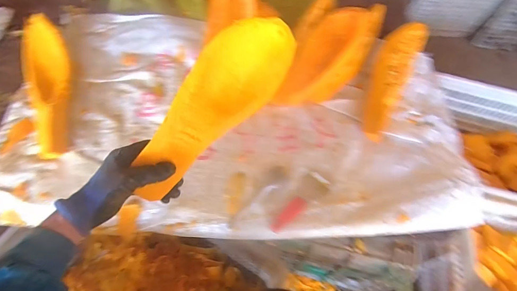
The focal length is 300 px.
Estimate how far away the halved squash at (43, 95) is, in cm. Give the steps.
Endpoints: (36, 13), (59, 156)
Real span: about 32.1 cm
Span in the image = sqrt((59 - 36)^2 + (156 - 13)^2) = 145 px
Depth = focal length * real span / span in the image = 300 * 32.1 / 145 = 66.4 cm
